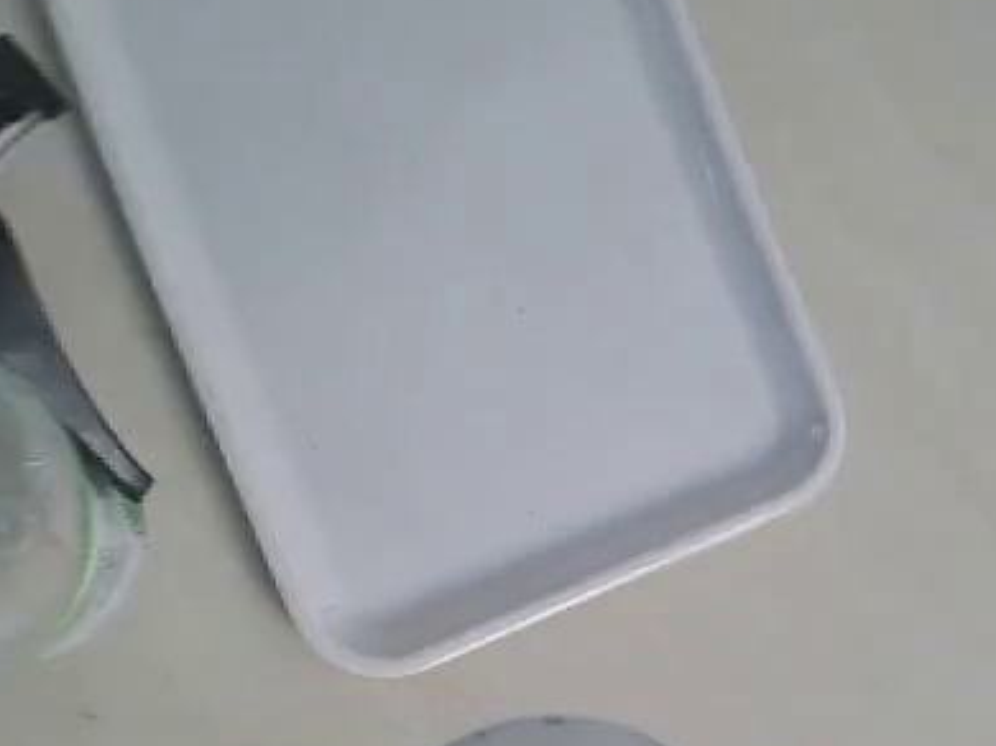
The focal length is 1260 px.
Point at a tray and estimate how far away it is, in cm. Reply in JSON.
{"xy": [440, 203], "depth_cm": 40.5}
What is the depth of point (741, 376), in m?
0.423
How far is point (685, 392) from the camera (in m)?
0.418
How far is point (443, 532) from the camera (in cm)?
39.7
